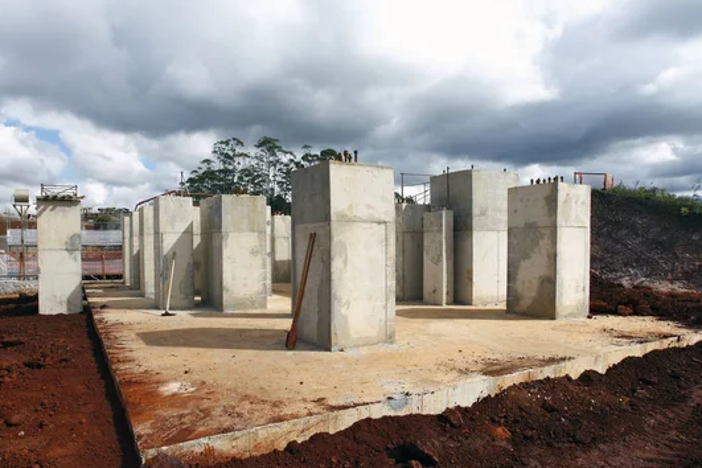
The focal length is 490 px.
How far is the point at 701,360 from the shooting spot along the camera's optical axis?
26.9 ft

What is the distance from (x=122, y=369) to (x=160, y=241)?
658 cm

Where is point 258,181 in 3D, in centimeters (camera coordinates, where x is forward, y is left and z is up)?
(4186, 795, 446)

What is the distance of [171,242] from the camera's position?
1254cm

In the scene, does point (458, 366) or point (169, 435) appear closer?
point (169, 435)

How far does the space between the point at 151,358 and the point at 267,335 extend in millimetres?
2296

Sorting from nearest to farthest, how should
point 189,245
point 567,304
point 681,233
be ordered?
point 567,304, point 189,245, point 681,233

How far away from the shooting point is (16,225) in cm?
5240

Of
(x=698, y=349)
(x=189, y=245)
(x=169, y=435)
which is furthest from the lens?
(x=189, y=245)

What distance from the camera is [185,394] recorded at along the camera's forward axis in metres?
5.35

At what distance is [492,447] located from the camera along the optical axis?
193 inches

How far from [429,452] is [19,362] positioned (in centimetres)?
621

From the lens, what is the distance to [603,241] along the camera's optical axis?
22.7 metres

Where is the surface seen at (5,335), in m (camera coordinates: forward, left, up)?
(9.31, 6.71, -1.97)

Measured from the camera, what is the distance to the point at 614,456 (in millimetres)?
5015

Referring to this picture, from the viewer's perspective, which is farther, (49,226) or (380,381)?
(49,226)

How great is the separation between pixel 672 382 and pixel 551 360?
1.99 metres

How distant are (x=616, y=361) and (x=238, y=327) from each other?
667cm

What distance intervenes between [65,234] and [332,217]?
8.14 m

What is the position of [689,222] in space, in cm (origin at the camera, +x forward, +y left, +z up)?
(2157, -1462, 47)

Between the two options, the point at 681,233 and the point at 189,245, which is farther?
the point at 681,233

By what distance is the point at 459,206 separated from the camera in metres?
13.5

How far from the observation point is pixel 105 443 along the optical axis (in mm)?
4465
